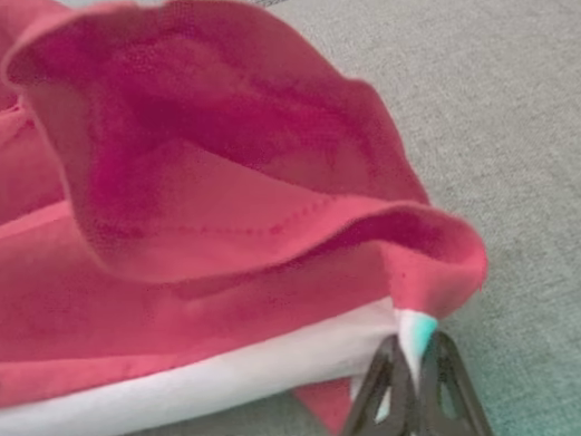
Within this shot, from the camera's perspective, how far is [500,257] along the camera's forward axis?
12.9cm

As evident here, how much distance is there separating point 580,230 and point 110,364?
0.114 metres

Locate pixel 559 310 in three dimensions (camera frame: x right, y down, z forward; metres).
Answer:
(0.059, 0.020, 0.113)

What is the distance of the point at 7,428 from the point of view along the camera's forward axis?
0.127 m

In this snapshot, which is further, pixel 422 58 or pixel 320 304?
pixel 422 58

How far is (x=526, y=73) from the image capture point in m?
0.187

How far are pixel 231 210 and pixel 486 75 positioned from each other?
116 mm

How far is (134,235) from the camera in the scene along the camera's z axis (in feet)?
0.415

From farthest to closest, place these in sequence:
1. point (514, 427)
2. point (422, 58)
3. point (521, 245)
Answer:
1. point (422, 58)
2. point (521, 245)
3. point (514, 427)

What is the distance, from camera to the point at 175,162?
13.0 centimetres

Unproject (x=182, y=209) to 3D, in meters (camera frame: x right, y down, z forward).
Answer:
(-0.023, -0.001, 0.128)

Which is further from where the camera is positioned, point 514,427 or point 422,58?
point 422,58

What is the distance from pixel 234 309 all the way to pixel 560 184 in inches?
3.58

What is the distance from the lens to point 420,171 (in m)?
0.163

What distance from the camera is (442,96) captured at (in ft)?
0.628

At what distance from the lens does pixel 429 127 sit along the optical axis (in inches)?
7.03

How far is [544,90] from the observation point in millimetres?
175

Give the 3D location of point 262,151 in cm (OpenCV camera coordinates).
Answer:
(-0.6, -1.5, 13.5)

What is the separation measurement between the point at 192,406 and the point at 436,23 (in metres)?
0.192

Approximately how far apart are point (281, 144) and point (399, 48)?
11.8 centimetres

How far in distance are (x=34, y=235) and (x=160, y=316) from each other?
0.034 metres

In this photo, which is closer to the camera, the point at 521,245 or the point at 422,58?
the point at 521,245

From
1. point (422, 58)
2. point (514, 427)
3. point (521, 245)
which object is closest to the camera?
point (514, 427)
